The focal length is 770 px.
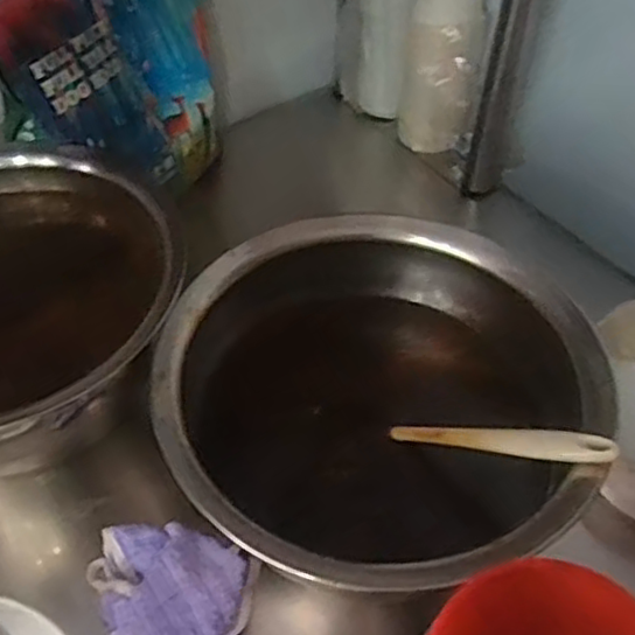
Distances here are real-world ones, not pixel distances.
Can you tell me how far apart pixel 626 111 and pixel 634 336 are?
22.9cm

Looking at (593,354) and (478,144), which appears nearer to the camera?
(593,354)

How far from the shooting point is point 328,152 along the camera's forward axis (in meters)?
1.080

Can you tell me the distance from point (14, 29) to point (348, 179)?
21.59 inches

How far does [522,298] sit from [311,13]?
21.69 inches

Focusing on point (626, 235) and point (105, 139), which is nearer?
point (105, 139)

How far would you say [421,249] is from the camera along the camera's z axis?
0.641 meters

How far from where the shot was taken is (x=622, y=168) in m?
0.841

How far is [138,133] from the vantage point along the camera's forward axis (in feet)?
2.435

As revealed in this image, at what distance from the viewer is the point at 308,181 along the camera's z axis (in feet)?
3.672

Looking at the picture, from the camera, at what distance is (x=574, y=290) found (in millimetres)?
885

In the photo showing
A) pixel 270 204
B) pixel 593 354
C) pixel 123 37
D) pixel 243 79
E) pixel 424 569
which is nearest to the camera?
pixel 424 569

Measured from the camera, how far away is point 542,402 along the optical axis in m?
0.596

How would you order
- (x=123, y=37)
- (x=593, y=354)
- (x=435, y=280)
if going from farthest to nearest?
(x=123, y=37) → (x=435, y=280) → (x=593, y=354)

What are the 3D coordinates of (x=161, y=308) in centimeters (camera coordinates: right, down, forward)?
(-11.9, -0.7, 57.9)

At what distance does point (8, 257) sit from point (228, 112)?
0.472 metres

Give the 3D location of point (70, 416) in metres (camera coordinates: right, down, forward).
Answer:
(-0.201, 0.080, 0.615)

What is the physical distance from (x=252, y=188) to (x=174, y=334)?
608 mm

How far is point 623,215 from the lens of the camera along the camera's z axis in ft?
2.875

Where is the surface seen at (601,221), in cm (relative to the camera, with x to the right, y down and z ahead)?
(32.7, -11.2, 90.7)

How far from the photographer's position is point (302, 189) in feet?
3.701

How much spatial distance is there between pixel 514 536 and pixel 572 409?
0.403ft
